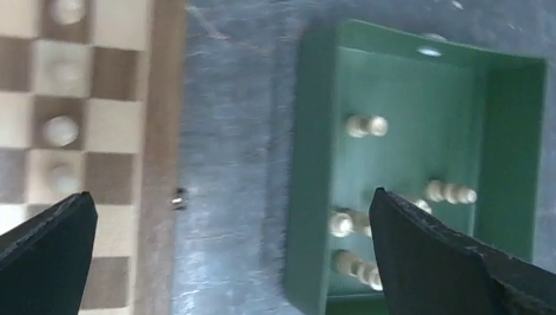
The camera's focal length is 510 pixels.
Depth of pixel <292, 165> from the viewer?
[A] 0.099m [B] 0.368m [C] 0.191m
[B] 0.368m
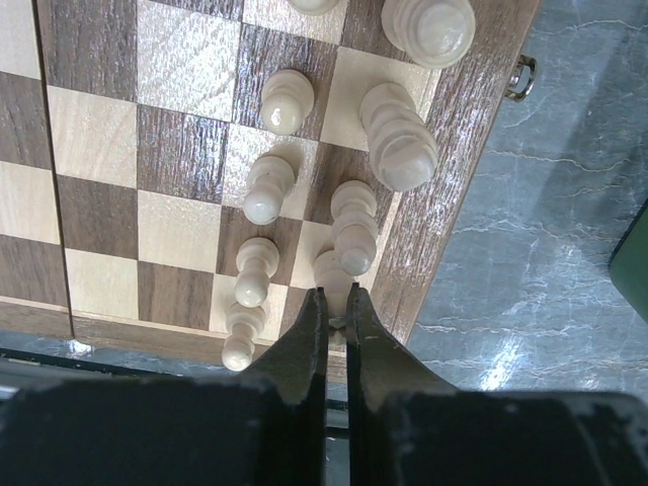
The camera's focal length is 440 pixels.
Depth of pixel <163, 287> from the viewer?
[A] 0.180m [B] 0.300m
[A] 0.180m
